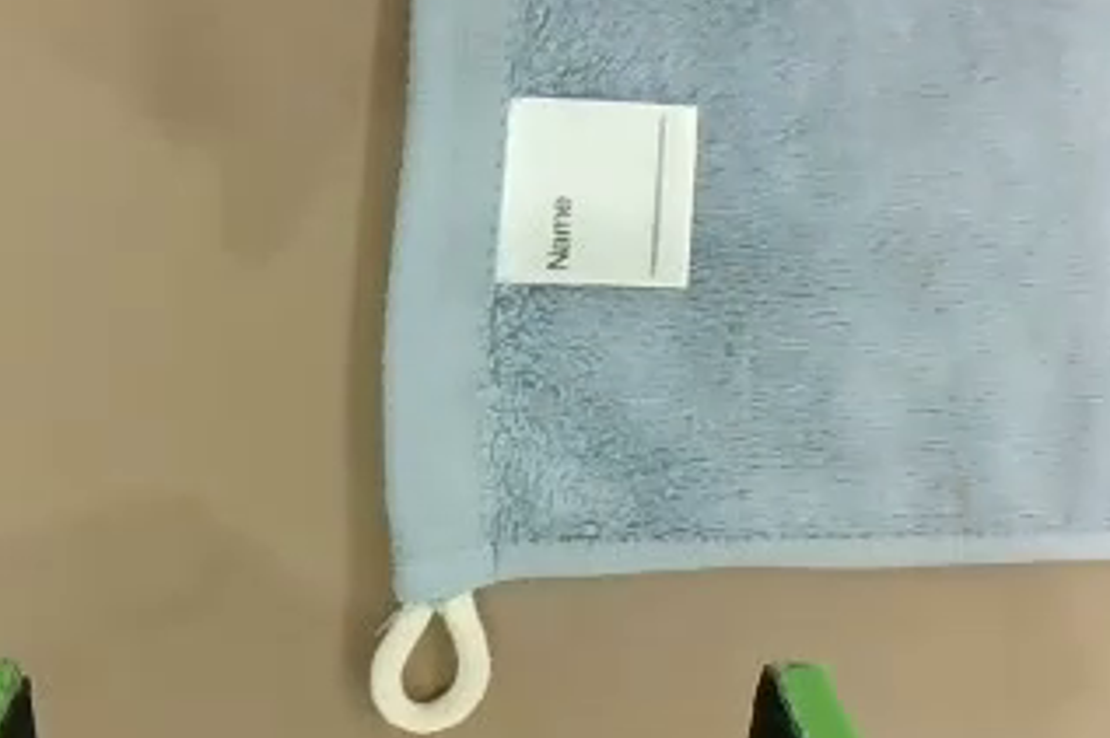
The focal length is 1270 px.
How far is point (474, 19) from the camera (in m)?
0.202
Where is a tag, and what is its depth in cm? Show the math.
Position in the image: (593, 211)
Edge pixels: (592, 283), (603, 102)
Apparent size = sqrt((603 - 592)**2 + (283 - 102)**2) = 181 px
True size ~ 3.1 cm
Depth = focal length * true size / apparent size = 1270 * 3.1 / 181 = 21.8 cm
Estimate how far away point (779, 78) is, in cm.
21.1
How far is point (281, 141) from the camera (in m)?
0.204
